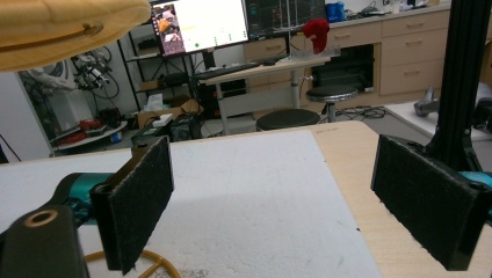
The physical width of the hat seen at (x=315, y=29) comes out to 0.4 feet.
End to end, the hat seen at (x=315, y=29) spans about 0.6 feet.
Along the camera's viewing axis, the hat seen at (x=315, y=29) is 4.9 feet out.
